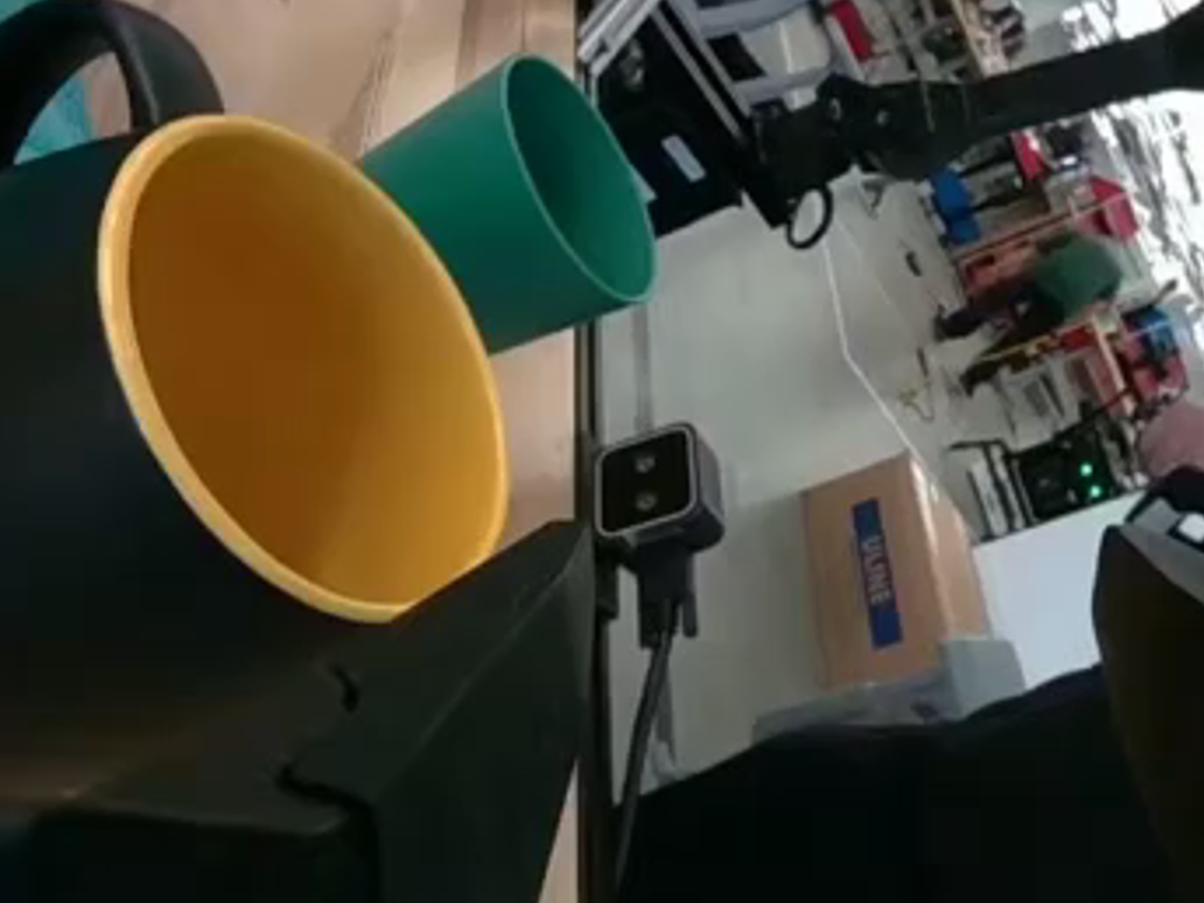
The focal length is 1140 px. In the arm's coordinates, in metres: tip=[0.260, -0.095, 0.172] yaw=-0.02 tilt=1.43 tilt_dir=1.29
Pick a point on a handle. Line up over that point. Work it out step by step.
Handle: pixel (68, 29)
Spot straight below the gripper: left of the image
Offset right in the image ≈ -0.075 m (measured parallel to the ground, though from here the point appears right of the landing spot)
Offset up in the image ≈ 0.130 m
Image right, in the arm's axes = (cos(yaw), sin(yaw)) = (cos(-0.02), sin(-0.02)) = (1.000, -0.020)
Image up, in the arm's axes = (-sin(yaw), cos(yaw)) = (0.020, 1.000)
Move = offset right * image right + offset up * image up = -0.075 * (1.000, -0.020) + 0.130 * (0.020, 1.000) = (-0.072, 0.132) m
New position = tip + move = (0.260, -0.095) + (-0.072, 0.132) = (0.188, 0.037) m
Length of the move = sqrt((-0.072)^2 + 0.132^2) = 0.150 m
Lined up before moving (within 0.02 m)? 0.150 >= 0.02, so no
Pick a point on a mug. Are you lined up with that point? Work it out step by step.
Mug: pixel (99, 446)
Spot straight below the gripper: left of the image
Offset right in the image ≈ -0.034 m (measured parallel to the ground, though from here the point appears right of the landing spot)
Offset up in the image ≈ 0.037 m
Image right, in the arm's axes = (cos(yaw), sin(yaw)) = (cos(-0.02), sin(-0.02)) = (1.000, -0.020)
Image up, in the arm's axes = (-sin(yaw), cos(yaw)) = (0.020, 1.000)
Move = offset right * image right + offset up * image up = -0.034 * (1.000, -0.020) + 0.037 * (0.020, 1.000) = (-0.033, 0.038) m
New position = tip + move = (0.260, -0.095) + (-0.033, 0.038) = (0.227, -0.057) m
Length of the move = sqrt((-0.033)^2 + 0.038^2) = 0.050 m
Lined up (within 0.02 m)? 0.050 >= 0.02, so no
